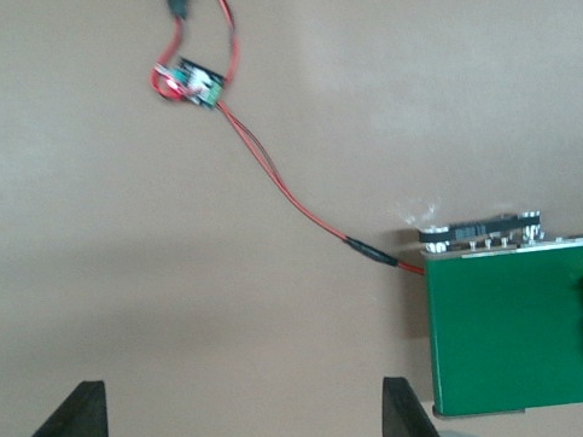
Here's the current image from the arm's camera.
Work out how far the small circuit board seen at (190, 81) is from the camera's viewpoint. A rough figure will do. 45 cm
Distance of the point at (11, 353) from camera < 100 cm? (Y/N) Y
Range to the point at (190, 315)? A rough figure will do. 49 cm
What depth does the camera see the point at (402, 0) at? A rough figure will do. 46 cm
What's the distance to the point at (479, 35) from the camera position? A rough figure will do. 46 cm
